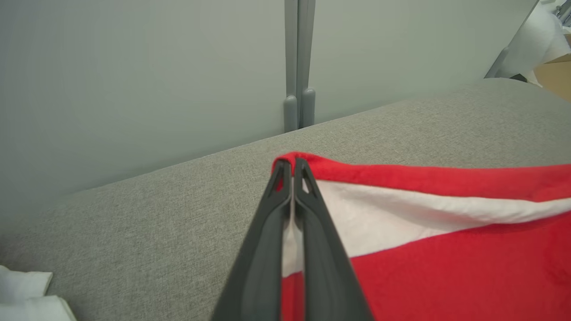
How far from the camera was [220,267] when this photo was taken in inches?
6.19

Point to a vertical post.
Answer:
(299,67)

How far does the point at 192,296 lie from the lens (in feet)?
0.47
